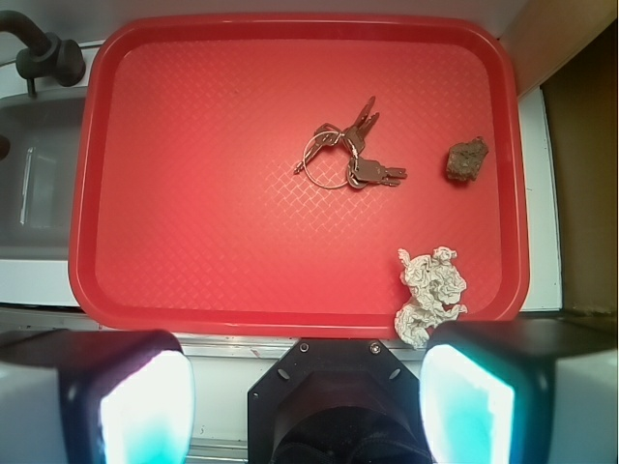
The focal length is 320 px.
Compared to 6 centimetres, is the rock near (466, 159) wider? No.
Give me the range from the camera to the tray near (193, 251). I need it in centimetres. 29.0 centimetres.
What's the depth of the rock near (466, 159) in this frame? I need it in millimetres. 272 millimetres.
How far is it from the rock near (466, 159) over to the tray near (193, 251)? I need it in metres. 0.256 metres.
